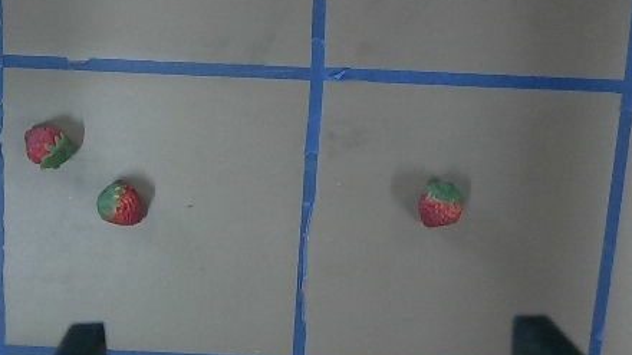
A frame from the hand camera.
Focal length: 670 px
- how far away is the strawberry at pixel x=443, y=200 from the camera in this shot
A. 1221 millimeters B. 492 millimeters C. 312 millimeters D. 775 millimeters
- B.
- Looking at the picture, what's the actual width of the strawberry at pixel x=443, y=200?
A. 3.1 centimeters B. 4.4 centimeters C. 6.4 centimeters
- A.
